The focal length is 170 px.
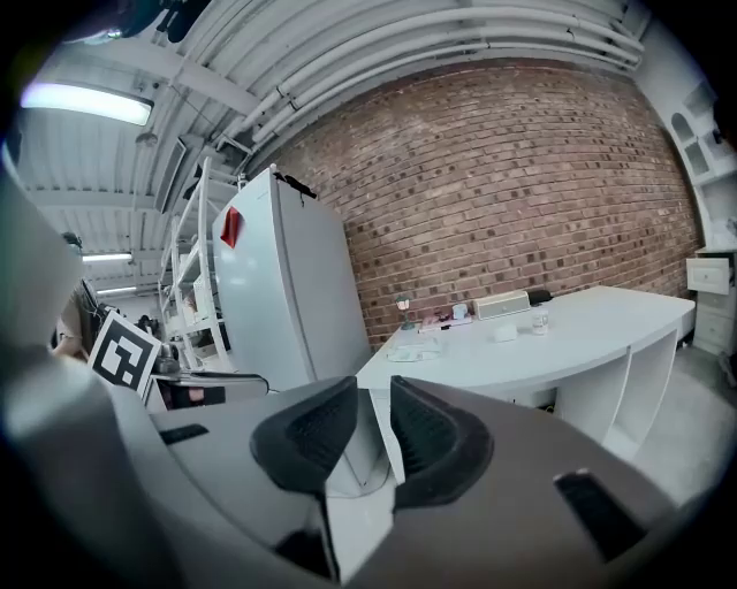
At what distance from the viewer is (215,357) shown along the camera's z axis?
772 millimetres

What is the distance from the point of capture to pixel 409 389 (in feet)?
0.290

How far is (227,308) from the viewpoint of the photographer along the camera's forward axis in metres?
0.683

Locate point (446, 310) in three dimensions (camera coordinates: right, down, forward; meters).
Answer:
(0.415, 0.090, 0.916)

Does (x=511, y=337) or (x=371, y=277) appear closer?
(x=511, y=337)

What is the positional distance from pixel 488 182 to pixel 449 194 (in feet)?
0.776

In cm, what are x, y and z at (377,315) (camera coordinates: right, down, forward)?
(3.8, 13.8, 107.5)

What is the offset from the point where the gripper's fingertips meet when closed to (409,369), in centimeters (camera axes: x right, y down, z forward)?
(11.9, 17.0, 37.3)

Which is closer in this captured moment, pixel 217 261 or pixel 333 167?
pixel 217 261

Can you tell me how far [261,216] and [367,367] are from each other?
64.6cm

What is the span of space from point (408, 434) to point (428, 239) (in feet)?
3.149

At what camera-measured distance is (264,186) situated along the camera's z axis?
518 mm

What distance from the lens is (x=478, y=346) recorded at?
48.8cm

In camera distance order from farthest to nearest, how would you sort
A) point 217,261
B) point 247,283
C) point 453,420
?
point 217,261 → point 247,283 → point 453,420

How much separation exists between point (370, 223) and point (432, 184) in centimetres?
43.4

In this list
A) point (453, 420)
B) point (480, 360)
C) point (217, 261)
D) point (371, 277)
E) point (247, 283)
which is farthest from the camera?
point (371, 277)

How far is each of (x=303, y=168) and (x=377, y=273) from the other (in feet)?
3.581

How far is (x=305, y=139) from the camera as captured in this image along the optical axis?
1.168m

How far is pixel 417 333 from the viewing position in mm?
808

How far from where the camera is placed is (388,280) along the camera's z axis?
1.025 metres

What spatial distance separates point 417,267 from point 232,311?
37.95 inches

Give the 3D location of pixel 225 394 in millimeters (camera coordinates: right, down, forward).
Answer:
(-144, 99, 128)

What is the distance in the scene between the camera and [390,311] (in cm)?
103.8

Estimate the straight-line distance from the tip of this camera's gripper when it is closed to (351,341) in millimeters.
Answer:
791

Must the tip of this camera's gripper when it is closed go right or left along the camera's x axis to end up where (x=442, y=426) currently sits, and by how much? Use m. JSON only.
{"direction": "right", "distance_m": 0.037}

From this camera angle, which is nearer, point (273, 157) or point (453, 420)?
point (453, 420)

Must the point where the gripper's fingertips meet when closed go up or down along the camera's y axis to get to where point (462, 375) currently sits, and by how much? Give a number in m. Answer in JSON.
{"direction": "down", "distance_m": 0.148}
